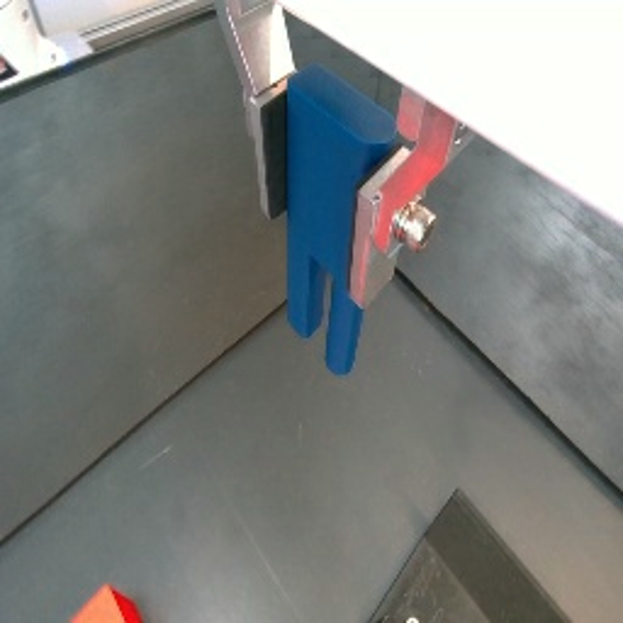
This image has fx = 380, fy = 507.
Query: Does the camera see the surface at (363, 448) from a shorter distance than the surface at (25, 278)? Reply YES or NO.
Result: NO.
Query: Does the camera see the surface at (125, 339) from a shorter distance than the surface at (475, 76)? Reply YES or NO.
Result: NO.
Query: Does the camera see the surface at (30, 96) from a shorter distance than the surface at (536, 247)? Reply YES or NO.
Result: YES.
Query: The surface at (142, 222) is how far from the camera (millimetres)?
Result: Roughly 317 mm.
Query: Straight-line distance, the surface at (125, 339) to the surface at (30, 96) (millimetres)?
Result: Approximately 150 mm.
